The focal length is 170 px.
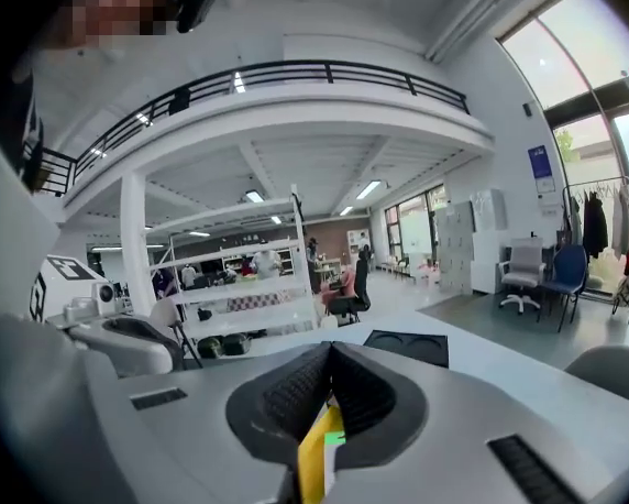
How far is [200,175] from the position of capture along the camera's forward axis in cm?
248.0

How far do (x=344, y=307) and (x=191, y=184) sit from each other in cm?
341.2

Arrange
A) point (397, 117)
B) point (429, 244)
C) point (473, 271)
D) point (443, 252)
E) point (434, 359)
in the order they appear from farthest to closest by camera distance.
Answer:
point (429, 244)
point (443, 252)
point (473, 271)
point (397, 117)
point (434, 359)

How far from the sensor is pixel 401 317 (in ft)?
2.080

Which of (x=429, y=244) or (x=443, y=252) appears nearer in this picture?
(x=443, y=252)

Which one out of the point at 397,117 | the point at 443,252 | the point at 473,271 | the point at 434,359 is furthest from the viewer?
the point at 443,252

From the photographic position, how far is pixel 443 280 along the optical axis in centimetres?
301.1

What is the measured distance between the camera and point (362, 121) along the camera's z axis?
1.522m

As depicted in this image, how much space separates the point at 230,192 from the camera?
3.427 metres

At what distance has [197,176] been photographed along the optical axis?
2.486m

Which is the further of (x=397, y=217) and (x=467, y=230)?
(x=397, y=217)

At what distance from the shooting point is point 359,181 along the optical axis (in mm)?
3389

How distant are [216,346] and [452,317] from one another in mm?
3126

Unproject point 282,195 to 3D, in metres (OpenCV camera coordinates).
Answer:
(-0.828, -1.427, 4.072)

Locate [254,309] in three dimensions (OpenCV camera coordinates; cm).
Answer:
(-84.3, 79.3, 217.9)

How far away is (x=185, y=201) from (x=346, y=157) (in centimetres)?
344.5

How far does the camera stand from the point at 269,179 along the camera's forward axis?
3199mm

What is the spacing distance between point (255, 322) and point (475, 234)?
3584mm

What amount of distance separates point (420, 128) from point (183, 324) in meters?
3.961

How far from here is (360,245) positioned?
5057 mm

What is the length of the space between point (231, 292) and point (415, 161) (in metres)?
3.972

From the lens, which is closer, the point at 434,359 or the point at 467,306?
the point at 434,359

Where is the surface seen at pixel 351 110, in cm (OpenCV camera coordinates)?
(36.9, -158.2, 150.3)
